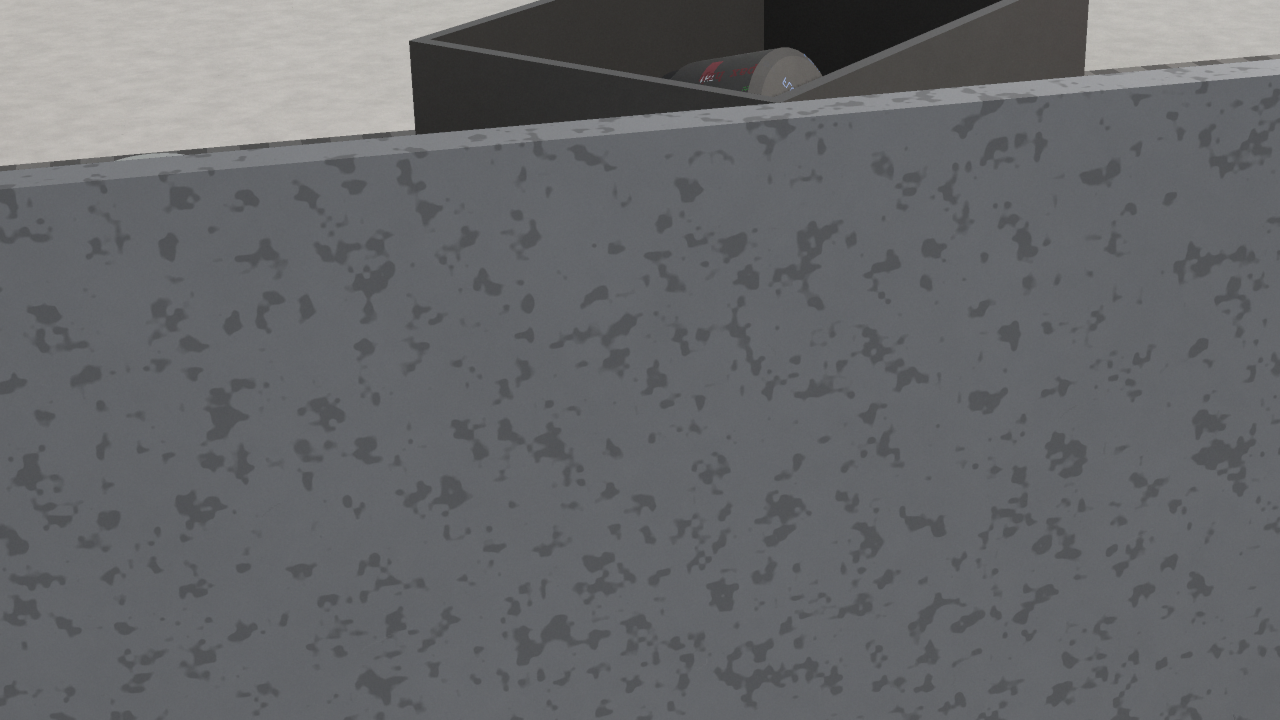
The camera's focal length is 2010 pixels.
| camera-to-spot at 725,44 distance | 144.9 cm. |
| measured depth of the spot at 1235,411 | 77.4 cm. |
| range to the spot at 851,46 | 144.6 cm. |
| estimated depth of the spot at 747,3 | 146.1 cm. |
| the spot at 345,536 distance from lens | 70.8 cm. |
| the spot at 725,44 ↔ the spot at 1186,375 distance | 73.9 cm. |
| far object the spot at 1186,375 vs the spot at 266,257 | The spot at 1186,375. |
| the spot at 266,257 → the spot at 345,536 length | 10.8 cm. |
